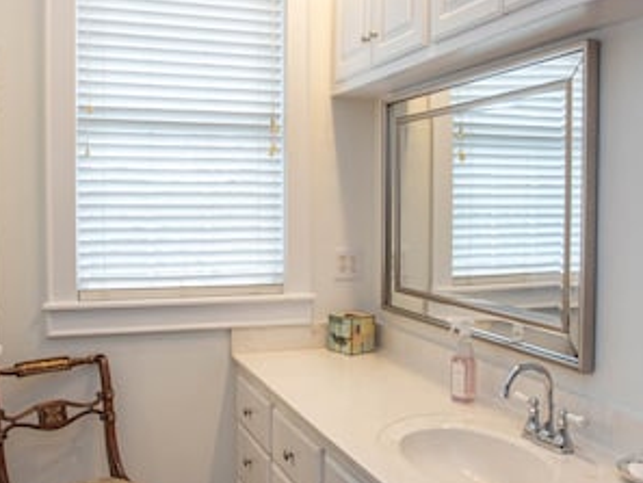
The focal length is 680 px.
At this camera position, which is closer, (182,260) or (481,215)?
(481,215)

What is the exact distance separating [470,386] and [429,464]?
312mm

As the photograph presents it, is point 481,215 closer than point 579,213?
No

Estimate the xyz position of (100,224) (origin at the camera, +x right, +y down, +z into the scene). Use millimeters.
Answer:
(-806, -64, 2456)

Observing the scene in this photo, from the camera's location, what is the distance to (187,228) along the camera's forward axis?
256cm

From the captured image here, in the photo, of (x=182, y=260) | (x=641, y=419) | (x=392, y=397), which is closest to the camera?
(x=641, y=419)

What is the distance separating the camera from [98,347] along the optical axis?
2458 millimetres

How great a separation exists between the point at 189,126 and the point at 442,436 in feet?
4.73

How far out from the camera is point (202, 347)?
259cm

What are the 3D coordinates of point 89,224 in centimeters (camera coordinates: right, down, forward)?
(-84, -6, 244)

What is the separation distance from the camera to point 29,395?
2387mm

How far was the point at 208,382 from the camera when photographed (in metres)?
2.60

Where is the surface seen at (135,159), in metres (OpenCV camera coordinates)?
(-0.69, -0.30, 2.49)

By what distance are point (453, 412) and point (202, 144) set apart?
1.34 m

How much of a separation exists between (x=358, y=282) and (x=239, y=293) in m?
0.49

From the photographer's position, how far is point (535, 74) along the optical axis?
182 centimetres

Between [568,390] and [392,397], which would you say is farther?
[392,397]

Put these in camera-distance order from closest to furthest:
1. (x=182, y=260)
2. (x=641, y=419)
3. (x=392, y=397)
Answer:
1. (x=641, y=419)
2. (x=392, y=397)
3. (x=182, y=260)

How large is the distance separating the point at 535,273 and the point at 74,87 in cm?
167

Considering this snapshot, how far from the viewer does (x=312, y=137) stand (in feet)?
8.81

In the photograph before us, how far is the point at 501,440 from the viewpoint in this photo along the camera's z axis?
1772 millimetres

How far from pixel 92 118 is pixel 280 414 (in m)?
1.25

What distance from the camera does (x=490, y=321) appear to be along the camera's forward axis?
80.0 inches
